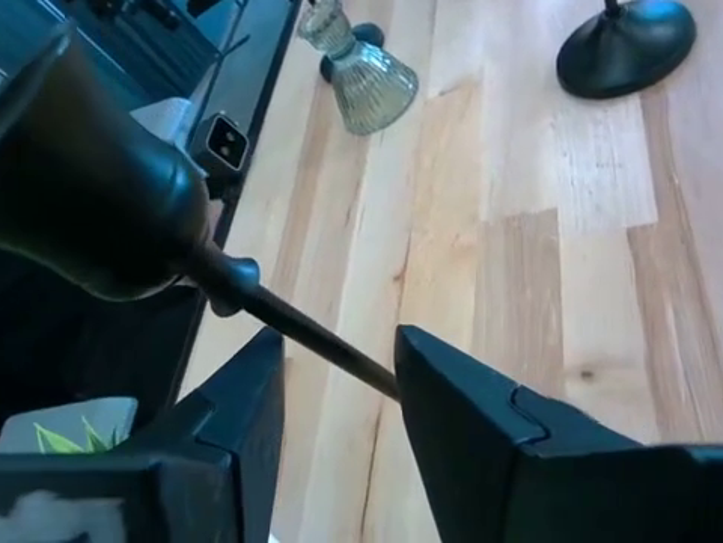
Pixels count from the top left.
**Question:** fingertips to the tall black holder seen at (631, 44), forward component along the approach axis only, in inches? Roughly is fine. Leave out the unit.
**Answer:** 8

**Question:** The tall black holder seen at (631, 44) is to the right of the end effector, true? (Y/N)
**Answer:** Y

